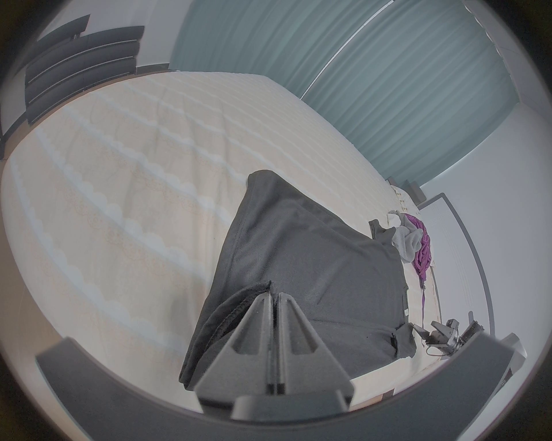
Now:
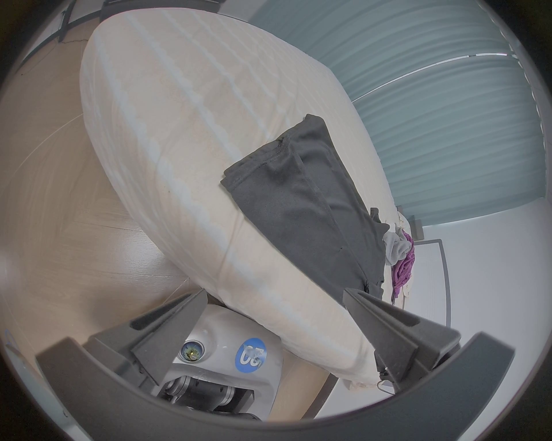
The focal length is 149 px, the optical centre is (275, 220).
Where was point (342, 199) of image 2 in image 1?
[335, 259]
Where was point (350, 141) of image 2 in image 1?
[318, 156]
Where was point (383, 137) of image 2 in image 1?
[347, 119]
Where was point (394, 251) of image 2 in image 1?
[408, 246]
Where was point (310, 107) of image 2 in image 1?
[252, 152]
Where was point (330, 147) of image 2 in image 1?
[296, 200]
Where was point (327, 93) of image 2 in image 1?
[270, 109]
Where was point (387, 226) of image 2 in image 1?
[393, 230]
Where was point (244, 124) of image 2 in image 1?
[164, 282]
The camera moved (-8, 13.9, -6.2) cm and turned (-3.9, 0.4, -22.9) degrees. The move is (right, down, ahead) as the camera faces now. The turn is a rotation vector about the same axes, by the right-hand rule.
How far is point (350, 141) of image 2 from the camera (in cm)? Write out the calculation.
Same point in image 1: (318, 156)
Lens distortion: too large to triangulate
Depth by eye ≈ 50.2 cm
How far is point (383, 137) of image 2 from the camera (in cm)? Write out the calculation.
Same point in image 1: (347, 119)
Lens distortion: too large to triangulate
Depth by eye ≈ 117.1 cm
